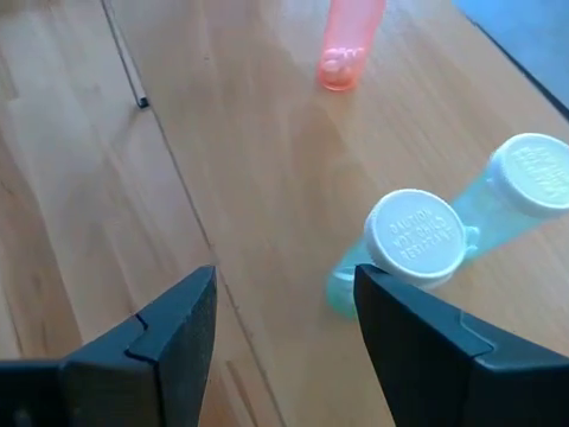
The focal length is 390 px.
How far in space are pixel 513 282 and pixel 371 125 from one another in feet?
0.310

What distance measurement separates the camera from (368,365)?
0.494ft

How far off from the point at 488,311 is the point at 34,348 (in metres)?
0.292

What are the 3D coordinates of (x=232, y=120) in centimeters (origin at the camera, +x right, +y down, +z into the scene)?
(-2.6, -4.7, 19.2)

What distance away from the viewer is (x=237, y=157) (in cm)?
18.3

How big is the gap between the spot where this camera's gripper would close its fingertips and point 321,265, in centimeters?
5.7

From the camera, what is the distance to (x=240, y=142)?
0.186m

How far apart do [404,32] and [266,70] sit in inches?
3.42

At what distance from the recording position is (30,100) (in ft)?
1.174

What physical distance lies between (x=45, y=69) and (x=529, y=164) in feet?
1.413

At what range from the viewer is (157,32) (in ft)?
0.695

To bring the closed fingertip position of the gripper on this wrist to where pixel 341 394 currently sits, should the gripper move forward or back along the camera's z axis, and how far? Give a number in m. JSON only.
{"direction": "forward", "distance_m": 0.036}

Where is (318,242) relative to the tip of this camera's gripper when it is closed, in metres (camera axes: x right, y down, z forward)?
(0.012, -0.006, 0.060)

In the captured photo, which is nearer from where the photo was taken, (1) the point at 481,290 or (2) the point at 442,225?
(2) the point at 442,225

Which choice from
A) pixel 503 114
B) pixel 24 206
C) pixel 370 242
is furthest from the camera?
pixel 24 206

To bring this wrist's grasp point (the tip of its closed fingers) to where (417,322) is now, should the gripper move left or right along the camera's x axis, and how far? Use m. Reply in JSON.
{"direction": "right", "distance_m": 0.023}

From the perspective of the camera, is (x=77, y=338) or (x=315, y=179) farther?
(x=77, y=338)

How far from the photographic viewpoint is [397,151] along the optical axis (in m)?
0.191

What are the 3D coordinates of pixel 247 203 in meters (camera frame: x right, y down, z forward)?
(-0.017, -0.005, 0.174)

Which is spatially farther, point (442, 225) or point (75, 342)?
point (75, 342)

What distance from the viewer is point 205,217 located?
17.0 cm

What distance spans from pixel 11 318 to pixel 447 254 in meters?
0.309

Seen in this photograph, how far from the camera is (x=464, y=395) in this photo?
0.207ft

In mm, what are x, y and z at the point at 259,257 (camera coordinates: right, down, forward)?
(-11, 19, 165)

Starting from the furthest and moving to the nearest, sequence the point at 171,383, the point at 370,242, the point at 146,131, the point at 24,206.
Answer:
the point at 146,131, the point at 24,206, the point at 370,242, the point at 171,383

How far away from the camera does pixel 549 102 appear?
0.705 feet

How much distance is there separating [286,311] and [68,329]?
0.680 ft
